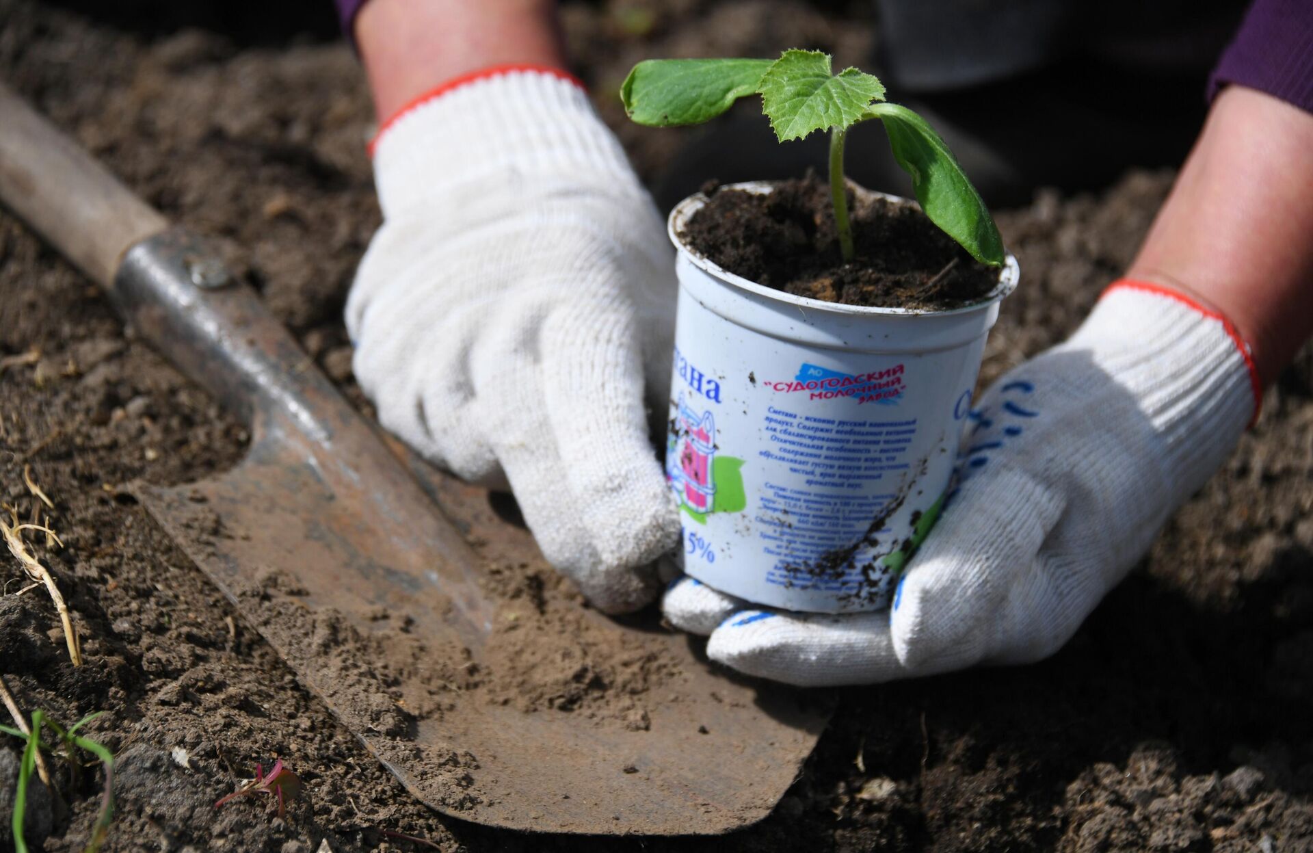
1. In three-dimensional space, how far apart are the cup rim located at 807,301 and the metal shovel blade located at 429,600? Answer in cm. Format: JSON
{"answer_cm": 16.6}
2. Could you tell me how long the cup rim is in the real world? Answer in cm. Format: JSON
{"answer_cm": 8.8}
3. If you measured the white plastic pot located at 812,431 with a tape, what would you get along its longest side? Answer in cm. Format: JSON
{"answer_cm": 10.9}
4. Work out which of the metal shovel blade located at 429,600 and the white plastic pot located at 812,431 is closer to the camera. Format: JSON
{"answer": "white plastic pot"}
5. In terms of depth, which comes first from the camera: the cup rim or the white knit glove located at 1026,502? Format: JSON
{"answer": "cup rim"}
6. The cucumber seedling length? Answer in cm. Format: JSON
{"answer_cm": 9.5}
